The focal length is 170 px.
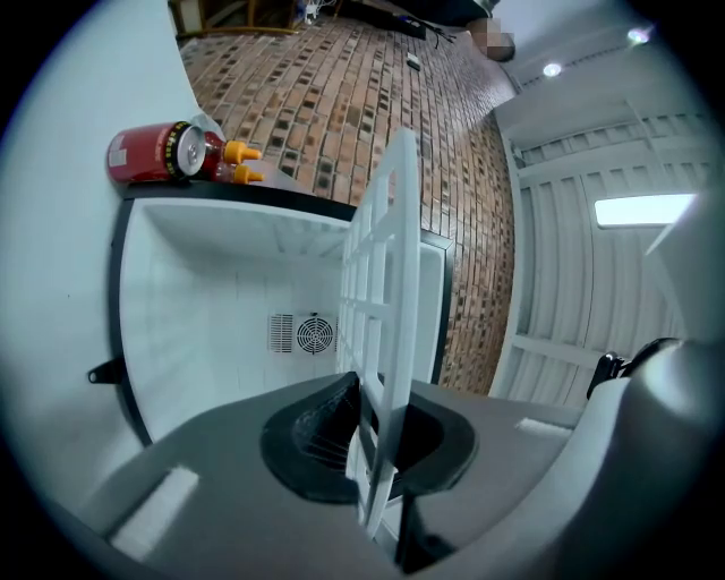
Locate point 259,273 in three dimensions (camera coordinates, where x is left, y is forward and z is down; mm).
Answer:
(202, 308, -29)

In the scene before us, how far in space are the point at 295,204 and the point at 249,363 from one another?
1.127 feet

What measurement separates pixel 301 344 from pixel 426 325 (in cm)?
26.5

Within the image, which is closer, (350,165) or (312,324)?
(312,324)

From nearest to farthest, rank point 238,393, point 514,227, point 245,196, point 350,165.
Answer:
point 245,196 < point 238,393 < point 350,165 < point 514,227

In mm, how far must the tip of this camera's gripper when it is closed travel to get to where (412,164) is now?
118

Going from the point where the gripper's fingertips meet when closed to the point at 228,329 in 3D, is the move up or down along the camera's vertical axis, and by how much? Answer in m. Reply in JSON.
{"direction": "down", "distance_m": 0.031}

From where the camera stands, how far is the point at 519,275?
1083 millimetres

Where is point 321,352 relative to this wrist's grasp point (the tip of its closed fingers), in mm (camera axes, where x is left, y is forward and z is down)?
(102, 264, 96)

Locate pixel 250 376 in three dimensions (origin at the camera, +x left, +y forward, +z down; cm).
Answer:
(24.7, 31.6, 19.8)

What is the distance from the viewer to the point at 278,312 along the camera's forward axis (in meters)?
0.334

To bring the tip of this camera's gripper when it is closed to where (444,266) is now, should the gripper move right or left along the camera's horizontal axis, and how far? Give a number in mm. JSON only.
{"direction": "right", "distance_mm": 118}

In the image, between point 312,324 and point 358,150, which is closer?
point 312,324

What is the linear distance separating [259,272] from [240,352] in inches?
7.06

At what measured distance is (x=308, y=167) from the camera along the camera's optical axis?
45.9 centimetres

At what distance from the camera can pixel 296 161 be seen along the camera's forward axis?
17.38 inches

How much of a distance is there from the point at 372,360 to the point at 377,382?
0.044 ft

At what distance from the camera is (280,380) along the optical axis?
0.342 meters

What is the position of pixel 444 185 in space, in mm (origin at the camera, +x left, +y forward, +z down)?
(-389, 685, -486)

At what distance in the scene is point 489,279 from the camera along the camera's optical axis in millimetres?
877

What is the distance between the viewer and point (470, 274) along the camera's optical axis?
0.792 meters

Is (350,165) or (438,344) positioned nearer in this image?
(438,344)

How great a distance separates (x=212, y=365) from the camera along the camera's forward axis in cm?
27.2

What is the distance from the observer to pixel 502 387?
4.142ft

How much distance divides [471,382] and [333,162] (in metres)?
1.378

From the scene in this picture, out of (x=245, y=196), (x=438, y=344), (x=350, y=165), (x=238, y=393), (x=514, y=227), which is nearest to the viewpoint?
(x=245, y=196)

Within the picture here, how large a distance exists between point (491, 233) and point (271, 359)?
47.72 inches
